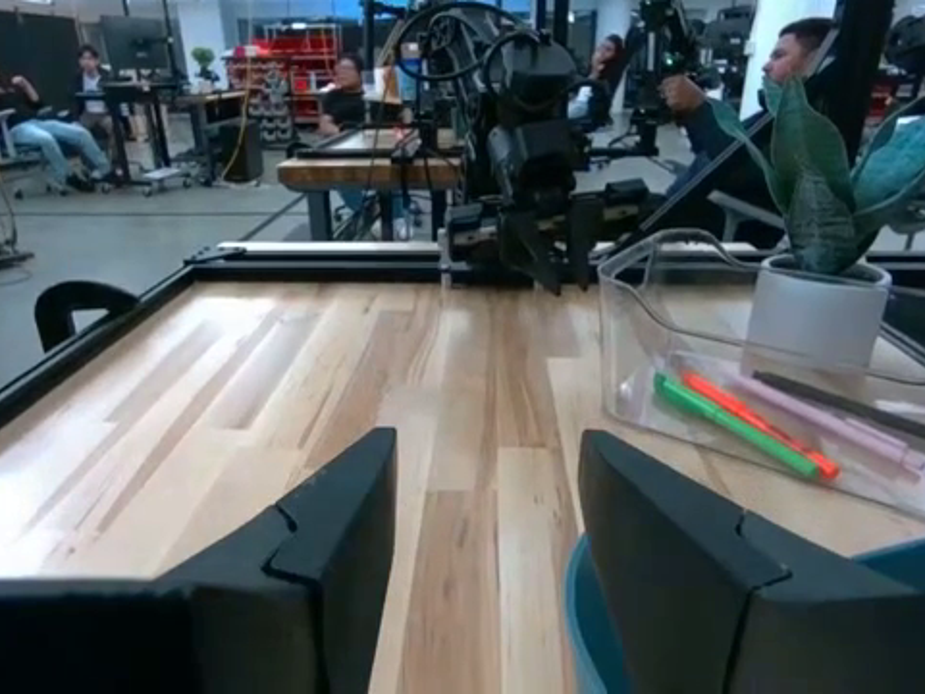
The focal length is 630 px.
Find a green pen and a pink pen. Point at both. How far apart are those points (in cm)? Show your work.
Green pen: at (671, 388), depth: about 46.0 cm
Pink pen: at (854, 432), depth: about 41.9 cm
Gap across the image: about 11.3 cm
Depth gap = 46.0 - 41.9 = 4.1 cm
Distance = sqrt(gap across the image^2 + depth gap^2) = sqrt(11.3^2 + 4.1^2) = 12.0 cm
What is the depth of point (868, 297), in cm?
50.0
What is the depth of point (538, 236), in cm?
57.2
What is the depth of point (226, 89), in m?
5.04
